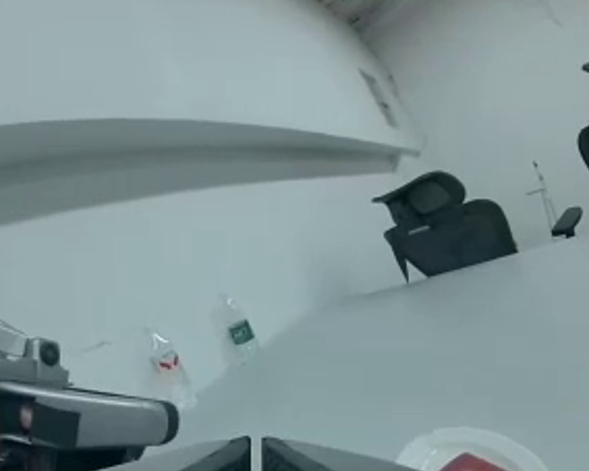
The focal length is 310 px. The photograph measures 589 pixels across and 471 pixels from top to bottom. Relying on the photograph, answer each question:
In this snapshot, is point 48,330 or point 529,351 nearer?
point 529,351

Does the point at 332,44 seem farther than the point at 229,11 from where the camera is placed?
Yes

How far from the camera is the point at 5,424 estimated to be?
110 millimetres

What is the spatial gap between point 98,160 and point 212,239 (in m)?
0.43

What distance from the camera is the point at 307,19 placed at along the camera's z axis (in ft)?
7.28

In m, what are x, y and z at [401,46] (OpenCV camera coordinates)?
(1.147, -2.018, 3.152)

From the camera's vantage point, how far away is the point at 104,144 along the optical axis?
2.626 feet

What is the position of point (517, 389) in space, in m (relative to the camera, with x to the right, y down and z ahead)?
(0.273, 0.171, 0.311)

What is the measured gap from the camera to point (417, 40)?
3.04 meters

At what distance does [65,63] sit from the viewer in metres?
0.67

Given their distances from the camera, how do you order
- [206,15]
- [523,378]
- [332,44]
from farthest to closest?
1. [332,44]
2. [206,15]
3. [523,378]

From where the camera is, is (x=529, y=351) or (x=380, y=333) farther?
(x=380, y=333)

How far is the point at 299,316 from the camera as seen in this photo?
46.24 inches

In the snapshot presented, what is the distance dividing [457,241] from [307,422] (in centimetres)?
84.3

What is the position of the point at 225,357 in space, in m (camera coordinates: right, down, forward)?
(-0.204, 0.361, 0.865)

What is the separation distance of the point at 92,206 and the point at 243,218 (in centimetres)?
53.6

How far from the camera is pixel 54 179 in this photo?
704 millimetres

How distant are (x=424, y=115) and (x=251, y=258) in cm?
285.1

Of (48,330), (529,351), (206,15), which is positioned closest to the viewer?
(529,351)

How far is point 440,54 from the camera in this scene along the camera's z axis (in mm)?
2940

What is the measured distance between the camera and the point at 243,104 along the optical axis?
45.55 inches

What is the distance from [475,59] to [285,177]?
8.673 feet

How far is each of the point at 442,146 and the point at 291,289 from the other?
8.725 feet
